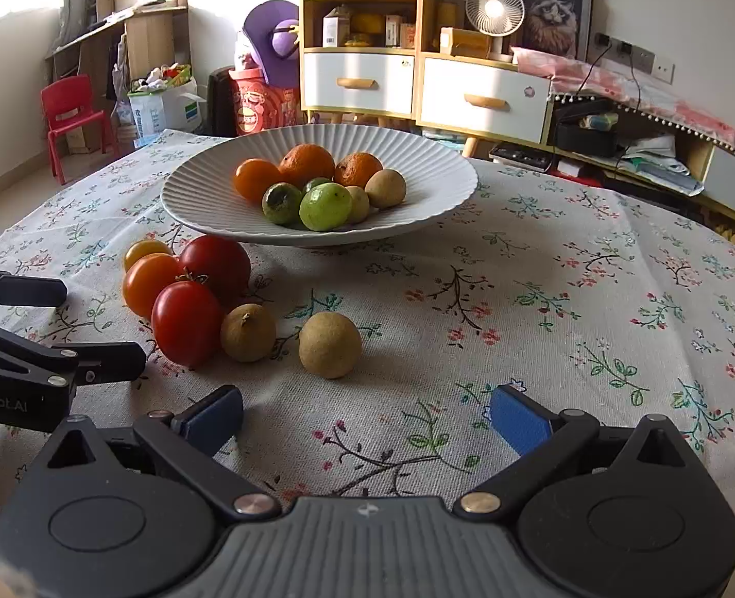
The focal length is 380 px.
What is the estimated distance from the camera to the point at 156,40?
1285 mm

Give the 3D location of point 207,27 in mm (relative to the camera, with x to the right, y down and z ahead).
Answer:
(-724, -1236, 1310)

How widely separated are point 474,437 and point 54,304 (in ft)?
0.835

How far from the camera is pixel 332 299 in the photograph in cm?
19.5

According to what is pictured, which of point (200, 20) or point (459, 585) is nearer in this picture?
point (459, 585)

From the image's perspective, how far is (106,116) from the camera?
4.547ft

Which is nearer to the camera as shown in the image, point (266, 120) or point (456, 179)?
point (456, 179)

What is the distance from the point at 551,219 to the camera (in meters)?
0.279

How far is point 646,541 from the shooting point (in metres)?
0.038

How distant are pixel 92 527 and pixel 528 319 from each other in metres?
0.194

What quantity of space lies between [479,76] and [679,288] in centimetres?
92.2

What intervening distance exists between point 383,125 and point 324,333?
1.135 meters

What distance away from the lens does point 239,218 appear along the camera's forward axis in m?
0.235

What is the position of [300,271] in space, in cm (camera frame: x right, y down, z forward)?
(-3.7, -1.5, 21.3)

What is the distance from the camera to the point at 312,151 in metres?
0.255

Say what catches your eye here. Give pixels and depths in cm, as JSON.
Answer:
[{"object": "white ribbed plate", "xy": [437, 179], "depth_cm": 25.5}]

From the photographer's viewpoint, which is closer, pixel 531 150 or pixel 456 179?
pixel 456 179

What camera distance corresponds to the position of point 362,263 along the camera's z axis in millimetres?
219
